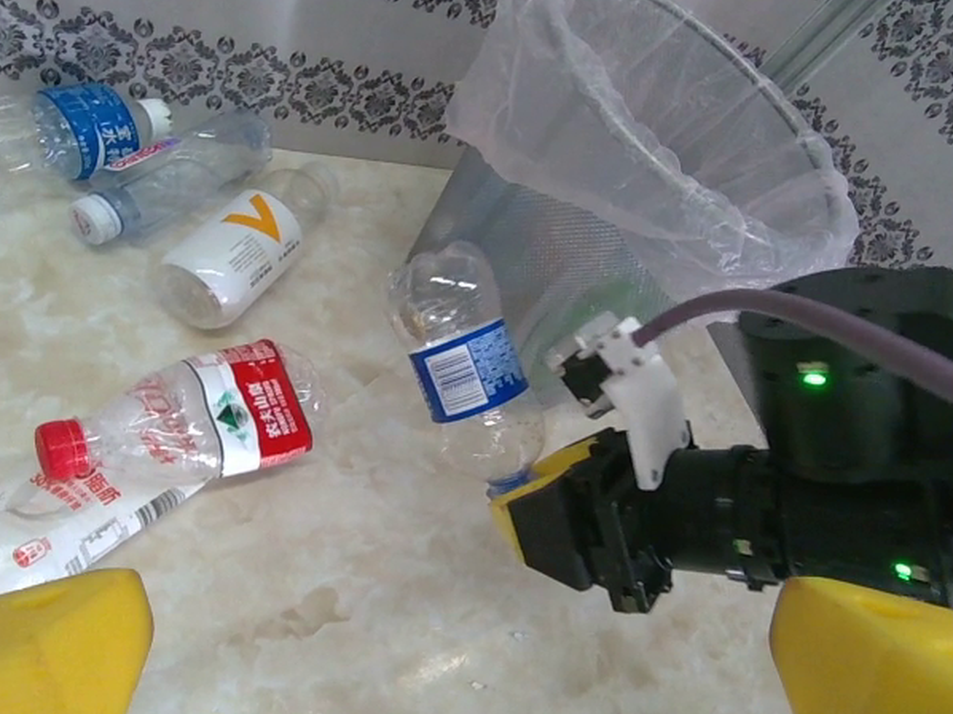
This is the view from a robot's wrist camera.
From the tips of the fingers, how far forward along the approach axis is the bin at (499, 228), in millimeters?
Approx. 379 millimeters

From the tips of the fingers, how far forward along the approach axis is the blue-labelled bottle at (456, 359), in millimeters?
Approx. 226 millimeters

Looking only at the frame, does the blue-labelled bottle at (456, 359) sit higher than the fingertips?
Yes

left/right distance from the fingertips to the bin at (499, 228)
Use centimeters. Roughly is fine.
Right: 3 centimeters

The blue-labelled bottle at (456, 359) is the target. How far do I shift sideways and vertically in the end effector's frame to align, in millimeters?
Left: 2 millimeters; down: 63 millimeters

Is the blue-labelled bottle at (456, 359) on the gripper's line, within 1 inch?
No

